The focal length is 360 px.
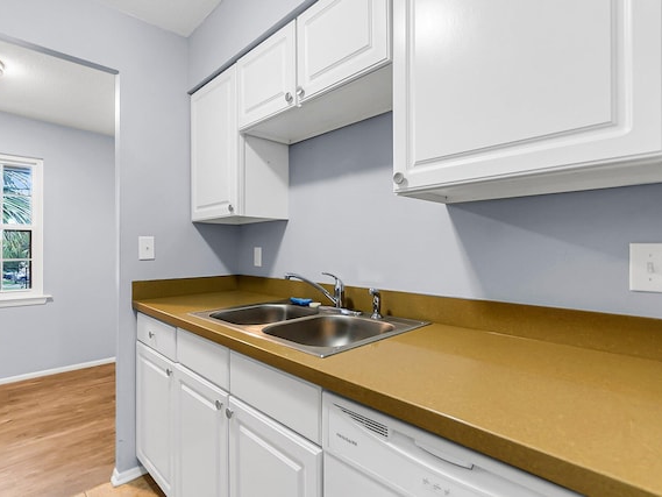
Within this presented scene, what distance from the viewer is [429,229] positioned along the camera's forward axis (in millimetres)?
1338

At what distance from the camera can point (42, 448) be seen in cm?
211

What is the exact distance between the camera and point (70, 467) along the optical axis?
1.94 meters

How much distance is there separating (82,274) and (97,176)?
101 centimetres

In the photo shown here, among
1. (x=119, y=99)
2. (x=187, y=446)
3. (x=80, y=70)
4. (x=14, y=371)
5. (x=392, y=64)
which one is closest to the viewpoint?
(x=392, y=64)

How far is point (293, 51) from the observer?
1422 millimetres

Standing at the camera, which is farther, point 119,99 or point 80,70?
point 80,70

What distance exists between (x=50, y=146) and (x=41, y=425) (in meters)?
2.50

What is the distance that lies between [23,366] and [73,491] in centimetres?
215

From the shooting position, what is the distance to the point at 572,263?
1.03 metres

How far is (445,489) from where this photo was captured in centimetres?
64

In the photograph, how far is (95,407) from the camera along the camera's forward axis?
2.67 m

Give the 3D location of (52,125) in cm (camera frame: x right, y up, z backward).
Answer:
(-267, 118, -340)

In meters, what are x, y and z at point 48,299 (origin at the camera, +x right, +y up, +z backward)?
(-2.69, -0.49, -3.36)

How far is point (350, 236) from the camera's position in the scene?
5.33 ft

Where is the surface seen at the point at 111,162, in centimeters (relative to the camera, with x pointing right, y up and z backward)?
(-232, 91, -375)

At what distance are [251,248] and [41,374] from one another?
275 cm

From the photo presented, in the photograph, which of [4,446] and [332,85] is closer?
[332,85]

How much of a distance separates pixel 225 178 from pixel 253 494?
1.38m

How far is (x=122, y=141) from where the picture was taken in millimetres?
1875

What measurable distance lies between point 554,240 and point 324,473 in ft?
2.93

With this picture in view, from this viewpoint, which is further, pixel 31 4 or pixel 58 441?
pixel 58 441

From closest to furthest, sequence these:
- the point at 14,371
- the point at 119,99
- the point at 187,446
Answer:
the point at 187,446 < the point at 119,99 < the point at 14,371
